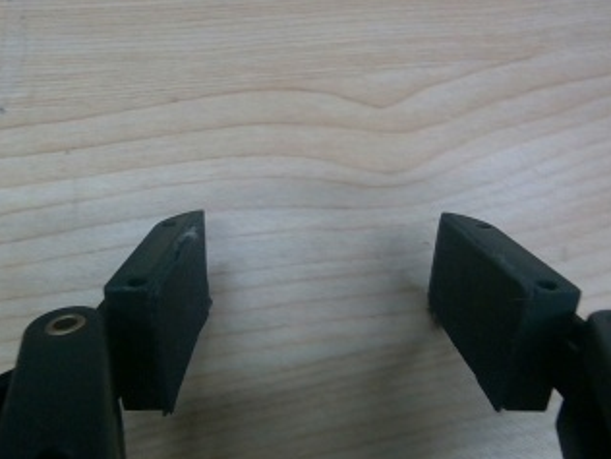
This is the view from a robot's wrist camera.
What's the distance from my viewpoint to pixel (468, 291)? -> about 8.2 cm
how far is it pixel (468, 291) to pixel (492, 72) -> about 9.5 cm
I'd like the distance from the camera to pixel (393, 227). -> about 11.9 cm
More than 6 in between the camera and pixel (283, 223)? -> no
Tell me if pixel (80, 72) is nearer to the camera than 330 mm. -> yes
